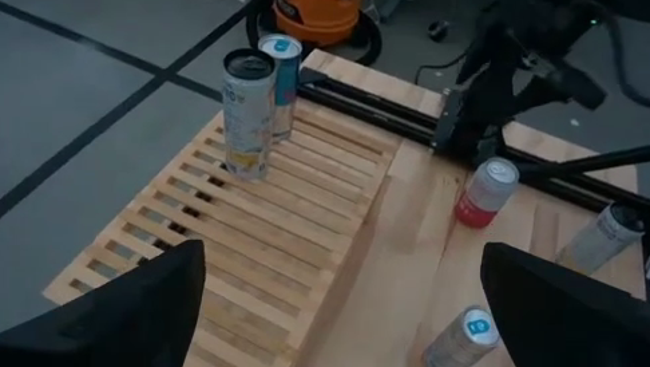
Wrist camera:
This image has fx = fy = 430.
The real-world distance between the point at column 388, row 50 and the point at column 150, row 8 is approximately 4.8 ft.
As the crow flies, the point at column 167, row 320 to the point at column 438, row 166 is 2.7 ft.
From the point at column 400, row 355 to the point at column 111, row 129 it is 5.6 ft.
